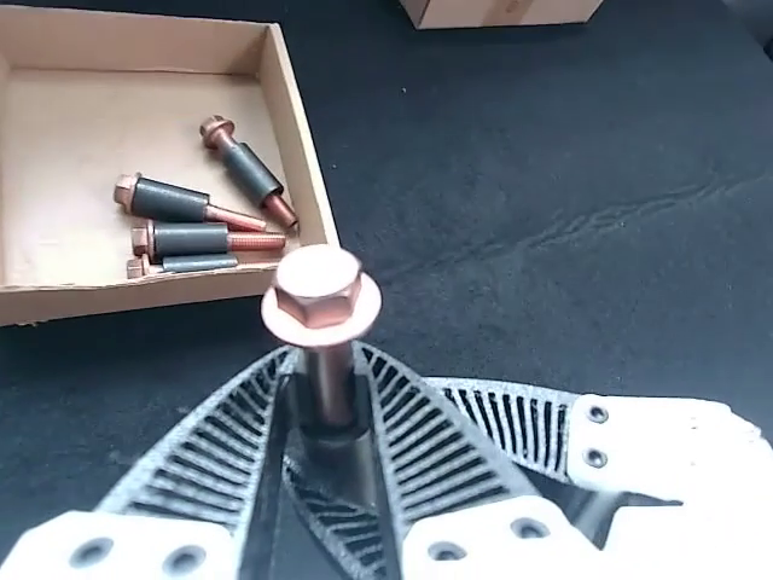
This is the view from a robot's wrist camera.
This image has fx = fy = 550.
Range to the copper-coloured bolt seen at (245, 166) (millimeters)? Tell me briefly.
The camera sees the copper-coloured bolt seen at (245, 166) at a depth of 274 millimeters.
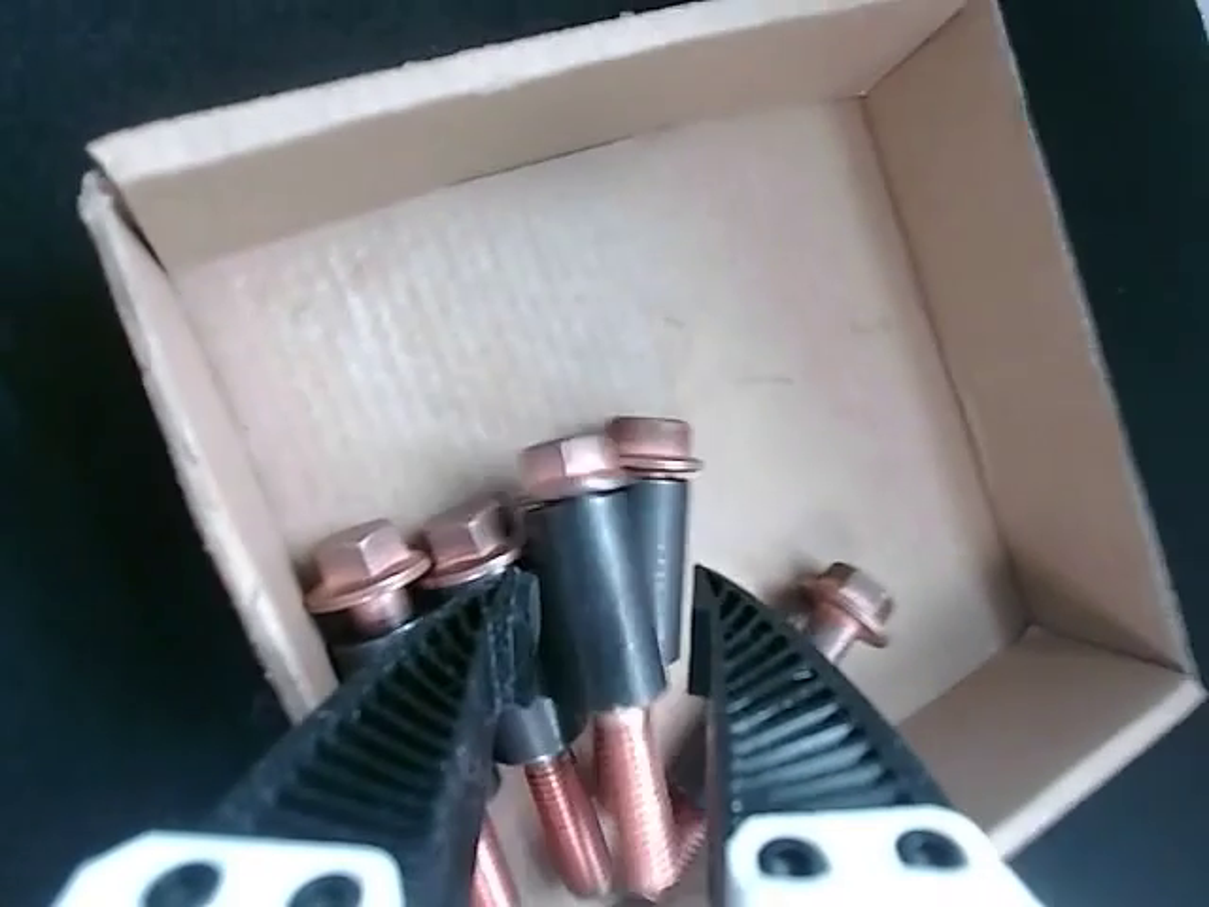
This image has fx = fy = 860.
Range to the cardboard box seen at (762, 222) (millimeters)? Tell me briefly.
The camera sees the cardboard box seen at (762, 222) at a depth of 180 millimeters.
